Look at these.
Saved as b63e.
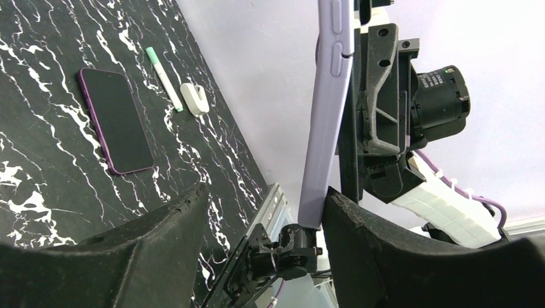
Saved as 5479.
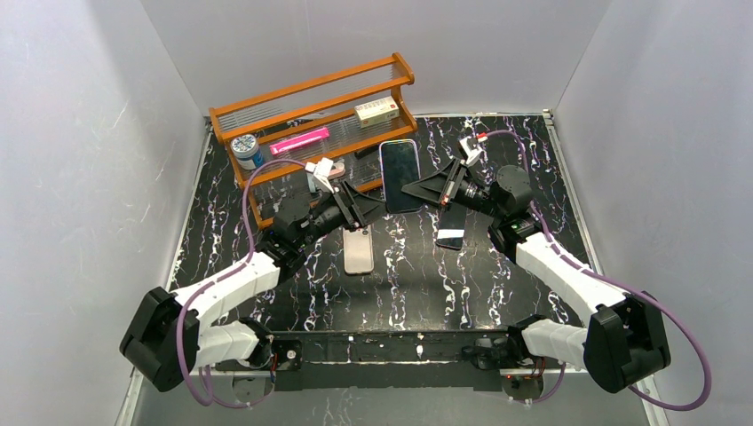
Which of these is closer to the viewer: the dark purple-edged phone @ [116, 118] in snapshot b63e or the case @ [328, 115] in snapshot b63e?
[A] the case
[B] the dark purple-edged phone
A
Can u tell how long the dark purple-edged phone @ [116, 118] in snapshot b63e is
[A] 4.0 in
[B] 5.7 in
B
